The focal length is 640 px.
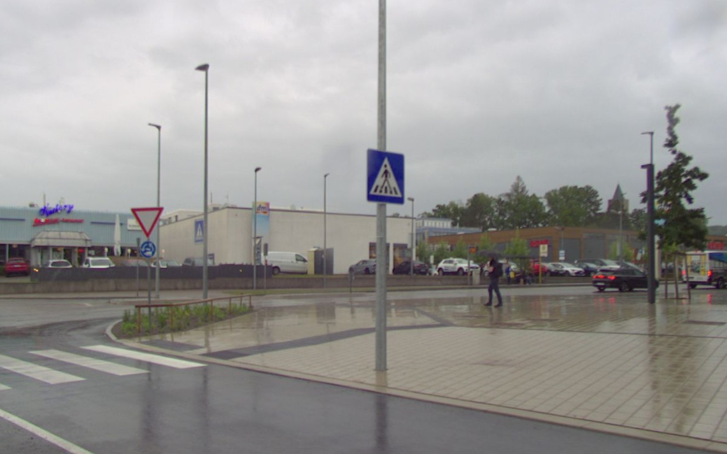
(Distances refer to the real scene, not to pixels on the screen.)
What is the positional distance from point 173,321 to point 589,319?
1043cm

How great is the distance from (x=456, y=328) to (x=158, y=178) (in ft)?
68.3

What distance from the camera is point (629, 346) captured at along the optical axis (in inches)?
414

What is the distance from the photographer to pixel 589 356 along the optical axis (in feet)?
31.7

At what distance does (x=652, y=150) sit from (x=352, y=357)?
96.8 feet

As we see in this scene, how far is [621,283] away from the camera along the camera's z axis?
40.3 meters

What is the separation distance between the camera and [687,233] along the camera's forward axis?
88.5 ft

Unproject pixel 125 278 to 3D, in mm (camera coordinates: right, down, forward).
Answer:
(-15460, 3243, 39788)

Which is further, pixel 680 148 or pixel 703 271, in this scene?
pixel 703 271

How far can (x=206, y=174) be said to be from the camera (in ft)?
67.7

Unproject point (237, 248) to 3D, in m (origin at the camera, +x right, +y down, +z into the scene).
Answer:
(-12.33, 2.03, 61.02)

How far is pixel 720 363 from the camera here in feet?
29.4

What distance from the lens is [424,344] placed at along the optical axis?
439 inches

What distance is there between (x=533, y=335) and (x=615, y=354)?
2.34 m

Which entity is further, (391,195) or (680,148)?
(680,148)

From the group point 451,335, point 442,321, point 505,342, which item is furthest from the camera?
point 442,321

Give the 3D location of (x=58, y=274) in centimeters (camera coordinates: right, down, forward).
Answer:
(-1905, 287, 3773)

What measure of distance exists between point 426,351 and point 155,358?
178 inches

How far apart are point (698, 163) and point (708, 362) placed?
67.6ft

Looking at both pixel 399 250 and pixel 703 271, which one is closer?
pixel 703 271

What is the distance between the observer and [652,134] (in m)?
34.9

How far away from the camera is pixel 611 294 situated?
133 feet

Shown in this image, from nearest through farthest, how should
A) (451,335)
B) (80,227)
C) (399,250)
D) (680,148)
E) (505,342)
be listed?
(505,342)
(451,335)
(680,148)
(80,227)
(399,250)
